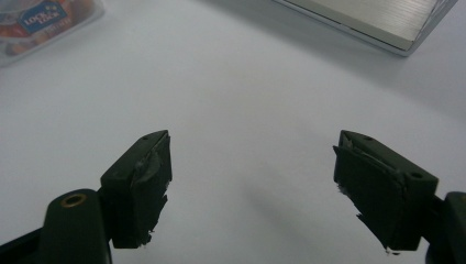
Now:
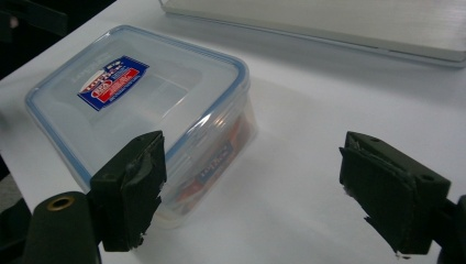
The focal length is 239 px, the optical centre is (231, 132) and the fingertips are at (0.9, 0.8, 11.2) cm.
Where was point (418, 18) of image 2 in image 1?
[380, 1]
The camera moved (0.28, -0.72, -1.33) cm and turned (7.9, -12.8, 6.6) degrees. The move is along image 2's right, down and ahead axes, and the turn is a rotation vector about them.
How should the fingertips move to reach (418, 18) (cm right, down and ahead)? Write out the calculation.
In image 1: (380, 1)
Lens distortion: small
Without the rotation = (380, 1) rotated by (-7.9, 12.8, -6.6) degrees = (434, 2)
Disparity in x = 434 - 418 = 16 px
Pixels from centre = 434 - 231 = 203 px
Depth = (focal length * move right - pixels from centre * move ahead) / disparity = (239 * 0.28 - 203 * (-1.33)) / 16 = (66.92 - (-269.99)) / 16 = 336.91 / 16 = 21.1 cm
Right of the camera ~ 16.6 cm
Down from the camera ~ -10.2 cm
From the fingertips = (right, down, depth) - fingertips = (16.6, -10.2, 21.1) - (0.9, 0.8, 11.2) = (15.7, -11.0, 9.9) cm
Between the fingers? no
